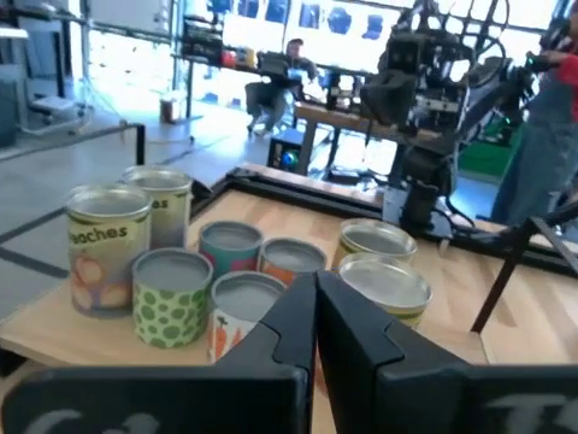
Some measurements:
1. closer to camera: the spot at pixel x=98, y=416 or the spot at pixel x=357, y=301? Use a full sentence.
The spot at pixel x=98, y=416 and the spot at pixel x=357, y=301 differ in depth, and the closer of them is the spot at pixel x=98, y=416.
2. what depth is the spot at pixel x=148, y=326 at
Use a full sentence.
From the viewpoint of this photo, the spot at pixel x=148, y=326 is 30.4 cm away.
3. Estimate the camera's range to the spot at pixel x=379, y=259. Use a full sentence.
Seen from the camera, the spot at pixel x=379, y=259 lies at a depth of 30.6 cm.
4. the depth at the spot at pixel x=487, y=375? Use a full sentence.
The distance between the lens and the spot at pixel x=487, y=375 is 3.5 cm.
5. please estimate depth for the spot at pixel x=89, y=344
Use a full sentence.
The distance between the lens and the spot at pixel x=89, y=344 is 30.1 cm.
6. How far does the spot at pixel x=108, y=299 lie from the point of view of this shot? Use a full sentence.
Seen from the camera, the spot at pixel x=108, y=299 lies at a depth of 32.1 cm.
